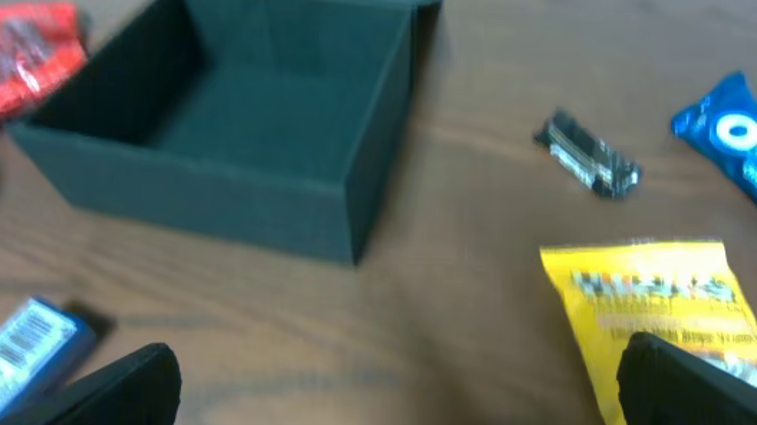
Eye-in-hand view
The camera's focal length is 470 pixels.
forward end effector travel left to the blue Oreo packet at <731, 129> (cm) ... 25
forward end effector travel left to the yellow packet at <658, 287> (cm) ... 15
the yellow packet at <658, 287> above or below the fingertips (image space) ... above
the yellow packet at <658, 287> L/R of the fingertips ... right
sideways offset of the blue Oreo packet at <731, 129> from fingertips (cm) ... right by 24
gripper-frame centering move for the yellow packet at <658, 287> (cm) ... right by 15; down by 8
